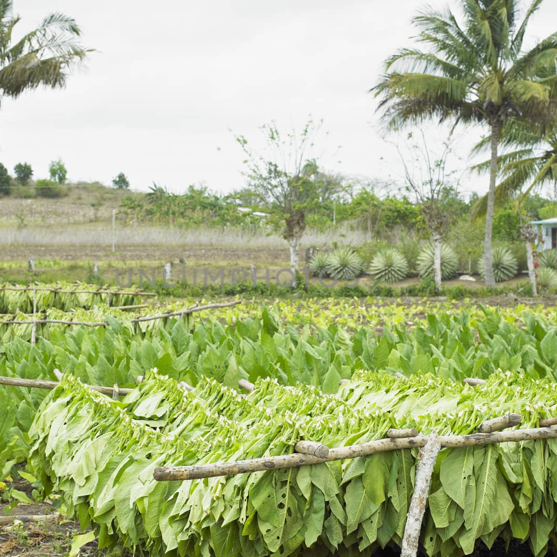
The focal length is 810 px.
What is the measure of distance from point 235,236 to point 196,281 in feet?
37.5

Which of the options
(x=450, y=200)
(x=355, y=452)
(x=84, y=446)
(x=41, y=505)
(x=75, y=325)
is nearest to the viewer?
(x=355, y=452)

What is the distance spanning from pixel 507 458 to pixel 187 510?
109cm

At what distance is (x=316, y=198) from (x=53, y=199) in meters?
32.0

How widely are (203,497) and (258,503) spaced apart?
0.69 feet

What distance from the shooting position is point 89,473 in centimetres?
308

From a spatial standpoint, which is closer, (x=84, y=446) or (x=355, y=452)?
(x=355, y=452)

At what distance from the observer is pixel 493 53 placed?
23.6 m

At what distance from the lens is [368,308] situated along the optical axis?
16.4 metres

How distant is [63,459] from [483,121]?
2396cm

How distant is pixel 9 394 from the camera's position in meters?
4.74

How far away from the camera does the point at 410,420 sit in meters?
2.78

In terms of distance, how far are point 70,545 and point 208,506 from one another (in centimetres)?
125

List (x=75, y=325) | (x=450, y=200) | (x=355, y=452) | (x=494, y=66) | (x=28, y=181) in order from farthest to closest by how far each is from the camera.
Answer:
(x=28, y=181) > (x=450, y=200) > (x=494, y=66) > (x=75, y=325) > (x=355, y=452)

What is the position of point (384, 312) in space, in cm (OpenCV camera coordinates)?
(185, 59, 1419)

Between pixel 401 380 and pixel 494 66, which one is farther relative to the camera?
pixel 494 66

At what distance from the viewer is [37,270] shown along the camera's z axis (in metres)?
26.8

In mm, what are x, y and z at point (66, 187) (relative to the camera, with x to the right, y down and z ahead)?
(-14485, -6223, 54431)

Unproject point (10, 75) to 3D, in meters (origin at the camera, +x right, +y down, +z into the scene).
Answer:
(-7.85, -5.97, 23.24)

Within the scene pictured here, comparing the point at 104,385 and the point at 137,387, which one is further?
the point at 104,385

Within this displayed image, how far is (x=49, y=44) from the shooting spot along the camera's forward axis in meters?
23.3

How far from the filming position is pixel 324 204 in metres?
27.0

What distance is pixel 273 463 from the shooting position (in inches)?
97.3
